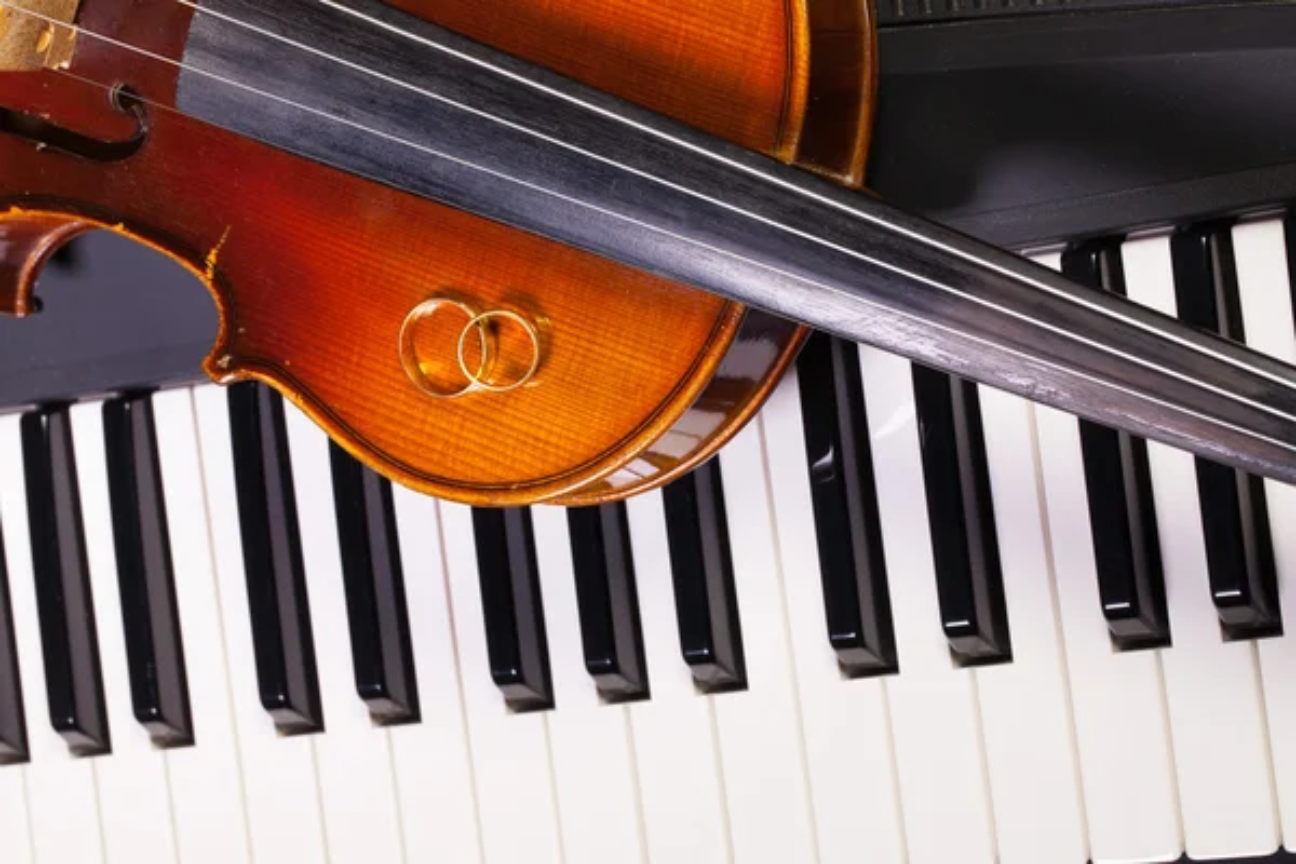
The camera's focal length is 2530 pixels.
<question>Distance of the black piano key at (1215, 480) from the lens?</question>
<answer>About 59.4 centimetres</answer>
<question>Now find how far the black piano key at (1215, 480) is from the point at (625, 672).</question>
<answer>About 15.5 centimetres</answer>
<question>Find the distance between the point at (789, 489) and the camera.</question>
<answer>About 62.6 centimetres</answer>
